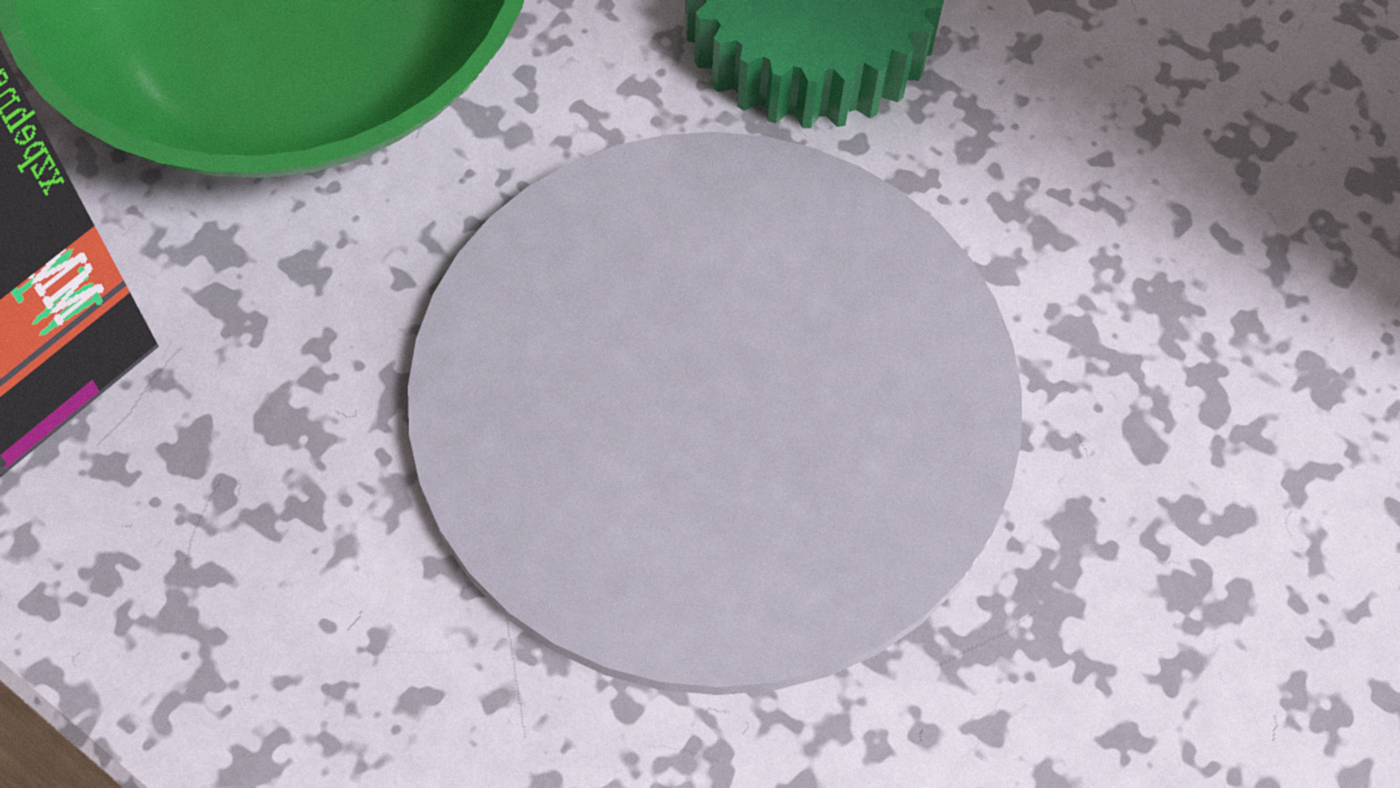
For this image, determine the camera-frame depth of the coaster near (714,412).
27.4 cm
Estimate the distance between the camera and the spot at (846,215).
29.0 cm
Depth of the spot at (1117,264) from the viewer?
29.2 cm
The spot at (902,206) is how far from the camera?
29.1 cm
